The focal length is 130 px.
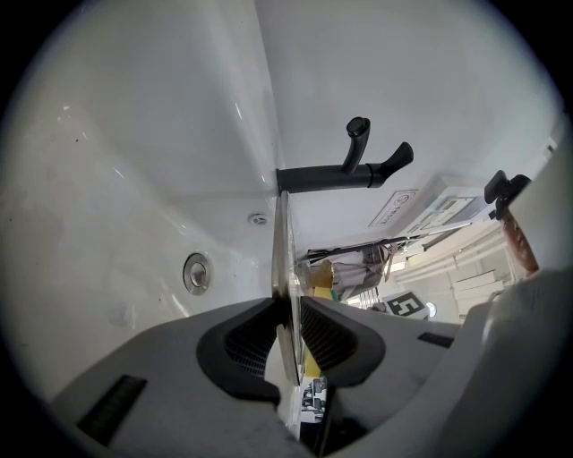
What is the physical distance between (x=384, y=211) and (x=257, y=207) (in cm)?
55.2

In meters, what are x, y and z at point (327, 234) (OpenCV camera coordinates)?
(0.189, 0.023, 0.616)

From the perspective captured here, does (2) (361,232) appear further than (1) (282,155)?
Yes

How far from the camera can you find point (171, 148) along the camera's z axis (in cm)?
7.6

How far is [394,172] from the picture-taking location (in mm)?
166

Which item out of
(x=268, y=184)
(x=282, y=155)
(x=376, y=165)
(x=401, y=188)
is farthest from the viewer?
(x=401, y=188)

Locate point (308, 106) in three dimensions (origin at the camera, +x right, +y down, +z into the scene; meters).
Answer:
(0.035, -0.201, 0.172)

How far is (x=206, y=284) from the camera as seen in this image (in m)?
0.17

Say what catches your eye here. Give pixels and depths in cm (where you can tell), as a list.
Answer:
- lid (285, 260)
- drain (195, 272): 15.8 cm

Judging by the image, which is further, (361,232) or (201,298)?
(361,232)

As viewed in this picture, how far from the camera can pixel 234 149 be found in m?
0.10

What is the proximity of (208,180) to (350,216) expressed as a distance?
0.51 meters

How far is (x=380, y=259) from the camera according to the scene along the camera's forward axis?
82.5cm

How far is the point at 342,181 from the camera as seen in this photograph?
0.20 m

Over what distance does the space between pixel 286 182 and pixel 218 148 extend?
0.402ft

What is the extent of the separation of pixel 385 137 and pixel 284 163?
9.22 inches

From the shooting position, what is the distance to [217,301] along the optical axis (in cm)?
18.8

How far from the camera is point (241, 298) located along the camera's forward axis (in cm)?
26.2
